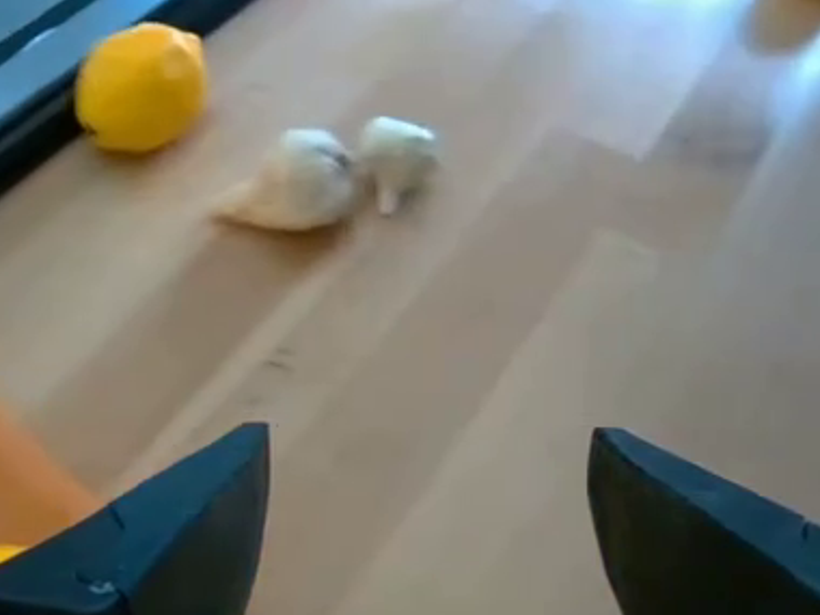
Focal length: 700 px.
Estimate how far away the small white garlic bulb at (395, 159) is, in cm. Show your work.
Real size ~ 3.7 cm
Opposite edges: (365, 129), (421, 186)
Size in the image = sqrt((421 - 365)**2 + (186 - 129)**2) = 80 px
Depth = focal length * real size / size in the image = 700 * 3.7 / 80 = 32.4 cm
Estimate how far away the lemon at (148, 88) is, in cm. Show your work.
Real size ~ 5.8 cm
Opposite edges: (76, 88), (206, 88)
Size in the image = 206 - 76 = 130 px
Depth = focal length * real size / size in the image = 700 * 5.8 / 130 = 31.2 cm
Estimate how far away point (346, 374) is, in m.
0.281
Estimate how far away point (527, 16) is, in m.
0.404
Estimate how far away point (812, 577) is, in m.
0.062
